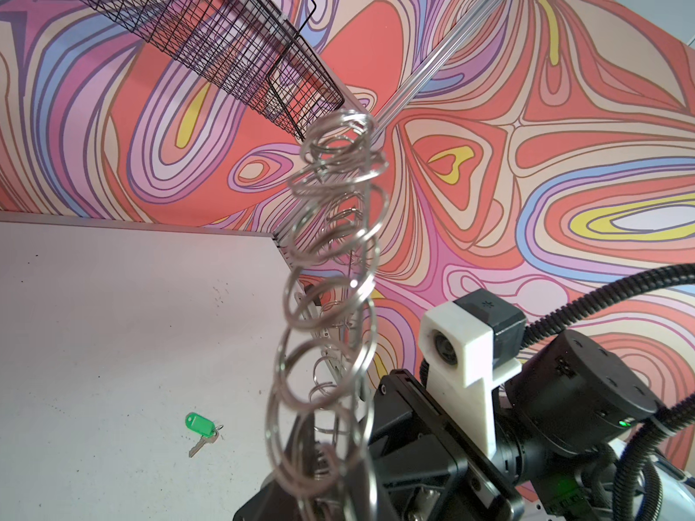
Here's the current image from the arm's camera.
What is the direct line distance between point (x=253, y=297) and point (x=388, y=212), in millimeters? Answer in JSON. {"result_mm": 434}
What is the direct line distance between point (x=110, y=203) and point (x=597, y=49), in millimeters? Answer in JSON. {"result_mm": 1033}
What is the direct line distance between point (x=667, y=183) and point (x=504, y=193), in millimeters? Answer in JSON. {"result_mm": 263}
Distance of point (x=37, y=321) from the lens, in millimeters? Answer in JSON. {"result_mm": 359}
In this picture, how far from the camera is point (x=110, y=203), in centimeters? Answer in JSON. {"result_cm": 52.9}
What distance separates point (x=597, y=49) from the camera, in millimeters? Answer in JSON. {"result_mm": 649}
